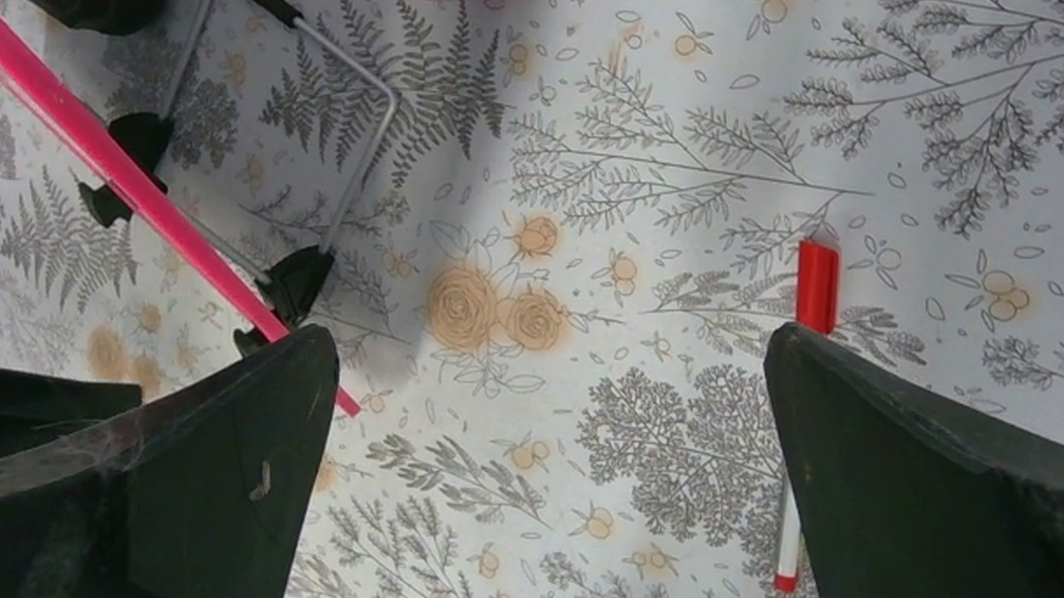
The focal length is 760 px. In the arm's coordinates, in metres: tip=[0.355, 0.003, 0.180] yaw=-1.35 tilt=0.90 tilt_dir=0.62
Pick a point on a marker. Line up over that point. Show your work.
Marker: at (818, 264)
Where the gripper would land: (749, 265)
Gap right in the picture: about 0.028 m
Gap up in the picture: about 0.002 m
Picture right, in the arm's axes = (cos(yaw), sin(yaw)) = (cos(-1.35), sin(-1.35)) = (0.219, -0.976)
Picture up, in the arm's axes = (-sin(yaw), cos(yaw)) = (0.976, 0.219)
Move = gap right * picture right + gap up * picture up = 0.028 * (0.219, -0.976) + 0.002 * (0.976, 0.219) = (0.008, -0.027) m
Goal = tip + move = (0.355, 0.003) + (0.008, -0.027) = (0.363, -0.024) m
Distance to move = sqrt(0.008^2 + (-0.027)^2) = 0.028 m
Lined up before the move (within 0.02 m)? 0.028 >= 0.02, so no
